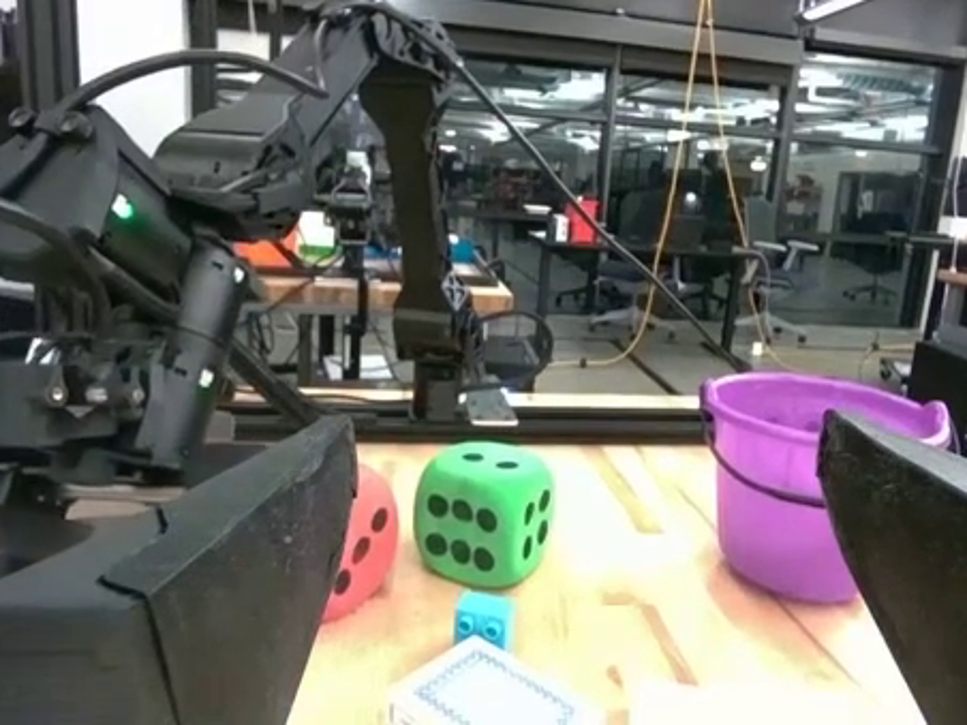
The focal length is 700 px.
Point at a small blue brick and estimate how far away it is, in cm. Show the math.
Pixel: (484, 614)
Edge pixels: (457, 616), (512, 623)
Span in the image = √((512 - 457)² + (623 - 616)²) = 55 px
Real span ≈ 3.2 cm
Distance from the camera = focal length · real span / span in the image = 700 · 3.2 / 55 = 40.7 cm
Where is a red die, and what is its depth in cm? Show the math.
Pixel: (375, 525)
Edge pixels: (353, 608), (385, 479)
Span in the image = √((385 - 353)² + (608 - 479)²) = 133 px
Real span ≈ 8.2 cm
Distance from the camera = focal length · real span / span in the image = 700 · 8.2 / 133 = 43.2 cm
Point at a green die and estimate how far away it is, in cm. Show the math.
Pixel: (484, 490)
Edge pixels: (416, 515), (550, 515)
Span in the image = 550 - 416 = 134 px
Real span ≈ 9.5 cm
Distance from the camera = focal length · real span / span in the image = 700 · 9.5 / 134 = 49.6 cm
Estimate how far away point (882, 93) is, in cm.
489.1
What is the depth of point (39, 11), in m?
0.605
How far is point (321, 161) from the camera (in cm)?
42.5
